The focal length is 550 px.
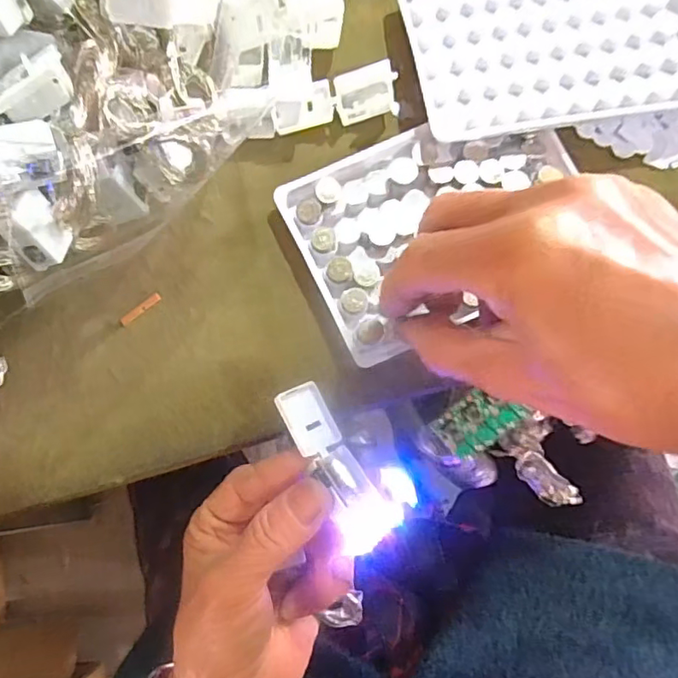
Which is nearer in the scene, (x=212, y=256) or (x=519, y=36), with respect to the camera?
(x=212, y=256)

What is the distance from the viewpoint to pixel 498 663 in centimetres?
33.4

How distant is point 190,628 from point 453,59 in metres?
0.287

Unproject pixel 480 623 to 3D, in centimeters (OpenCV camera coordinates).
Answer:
(8.9, 18.8, 35.8)

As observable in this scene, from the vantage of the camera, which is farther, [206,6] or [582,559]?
[582,559]

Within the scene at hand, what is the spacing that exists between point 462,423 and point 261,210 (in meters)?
0.135

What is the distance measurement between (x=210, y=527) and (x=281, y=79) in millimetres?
218

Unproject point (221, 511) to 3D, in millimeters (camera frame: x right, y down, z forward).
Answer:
(-55, 81, 239)

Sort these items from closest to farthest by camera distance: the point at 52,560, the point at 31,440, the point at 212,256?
the point at 31,440 → the point at 212,256 → the point at 52,560

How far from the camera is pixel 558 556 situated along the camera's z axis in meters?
0.403

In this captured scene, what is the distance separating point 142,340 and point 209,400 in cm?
4.3

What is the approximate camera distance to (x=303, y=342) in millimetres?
257

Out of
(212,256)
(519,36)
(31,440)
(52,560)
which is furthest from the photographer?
(52,560)

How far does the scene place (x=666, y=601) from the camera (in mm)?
382

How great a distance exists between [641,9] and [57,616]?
0.988m

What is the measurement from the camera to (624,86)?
0.301m

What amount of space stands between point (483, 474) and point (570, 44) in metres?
0.204

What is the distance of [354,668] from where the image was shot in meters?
0.329

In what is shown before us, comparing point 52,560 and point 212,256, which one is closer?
point 212,256

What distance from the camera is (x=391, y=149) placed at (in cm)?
28.7

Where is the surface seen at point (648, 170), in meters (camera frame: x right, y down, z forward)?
(0.137, -0.073, 0.308)

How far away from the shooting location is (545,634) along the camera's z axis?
14.06 inches

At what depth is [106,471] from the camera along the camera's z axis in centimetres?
22.7
